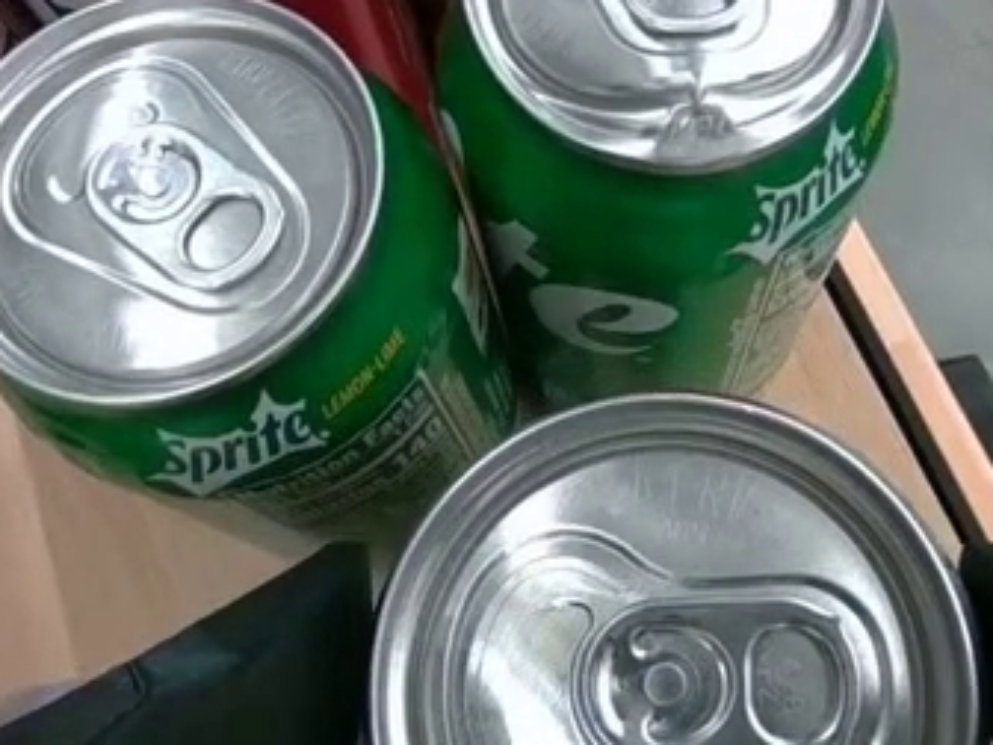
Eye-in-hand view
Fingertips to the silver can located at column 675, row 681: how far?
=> 1.9cm
